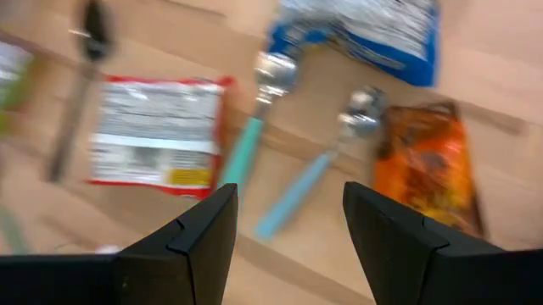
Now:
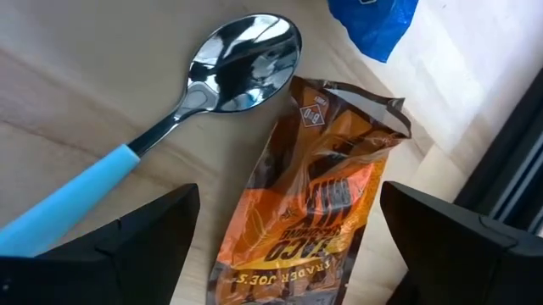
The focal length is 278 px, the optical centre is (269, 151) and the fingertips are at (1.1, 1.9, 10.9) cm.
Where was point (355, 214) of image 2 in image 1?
[457, 166]
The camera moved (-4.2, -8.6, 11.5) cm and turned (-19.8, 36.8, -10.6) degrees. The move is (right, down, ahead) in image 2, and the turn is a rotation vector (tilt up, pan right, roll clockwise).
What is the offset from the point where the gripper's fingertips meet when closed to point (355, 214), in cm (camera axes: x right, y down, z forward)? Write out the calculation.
Match in image 1: (457, 166)
Lens distortion: small
Without the rotation = (457, 166) rotated by (19.8, -36.8, 10.6) degrees = (261, 85)
Shift in y = 85 - 214 = -129 px
Pixels from centre = 85 - 151 = -66 px
Depth = (focal length × move down - pixels from centre × move ahead) / shift = (278 × (-8.6) - (-66) × 11.5) / (-129) = (-2390.8 - (-759)) / (-129) = -1631.8 / (-129) = 12.6 cm
Right of the camera = (x - centre x) × depth / focal length = (355 - 269) × 12.6 / 278 = 3.9 cm
Down from the camera = (y - centre y) × depth / focal length = (214 - 151) × 12.6 / 278 = 2.9 cm
Offset = (right, down, depth) - fingertips = (3.9, 2.9, 12.6) - (1.1, 1.9, 10.9) = (2.8, 1.0, 1.7) cm
Between the fingers? maybe
